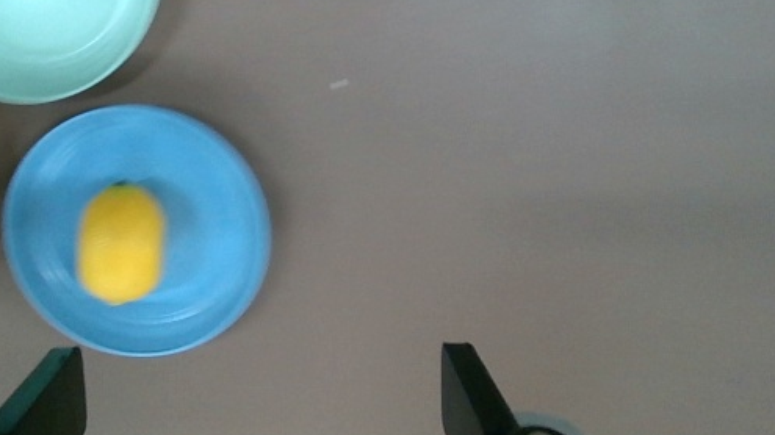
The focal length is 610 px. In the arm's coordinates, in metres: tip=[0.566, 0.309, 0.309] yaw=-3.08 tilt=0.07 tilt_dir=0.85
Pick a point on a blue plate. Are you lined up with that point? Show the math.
Blue plate: at (210, 212)
Where the gripper would land: (303, 148)
Error right in the picture ≈ -0.072 m
Error up in the picture ≈ -0.049 m
Picture right, in the arm's axes = (cos(yaw), sin(yaw)) = (cos(-3.08), sin(-3.08)) = (-0.998, -0.062)
Picture up, in the arm's axes = (-sin(yaw), cos(yaw)) = (0.062, -0.998)
Move = error right × picture right + error up × picture up = -0.072 × (-0.998, -0.062) + (-0.049) × (0.062, -0.998) = (0.069, 0.053) m
Target = tip + move = (0.566, 0.309) + (0.069, 0.053) = (0.635, 0.362) m
Length of the move = √(0.069² + 0.053²) = 0.087 m
Lined up (within 0.02 m)? 0.087 ≥ 0.02, so no
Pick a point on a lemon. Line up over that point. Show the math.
Lemon: at (121, 244)
Where the gripper would land: (303, 148)
Error right in the picture ≈ -0.125 m
Error up in the picture ≈ -0.056 m
Picture right, in the arm's axes = (cos(yaw), sin(yaw)) = (cos(-3.08), sin(-3.08)) = (-0.998, -0.062)
Picture up, in the arm's axes = (-sin(yaw), cos(yaw)) = (0.062, -0.998)
Move = error right × picture right + error up × picture up = -0.125 × (-0.998, -0.062) + (-0.056) × (0.062, -0.998) = (0.121, 0.064) m
Target = tip + move = (0.566, 0.309) + (0.121, 0.064) = (0.687, 0.373) m
Length of the move = √(0.121² + 0.064²) = 0.137 m
Lined up before the move (within 0.02 m)? 0.137 ≥ 0.02, so no
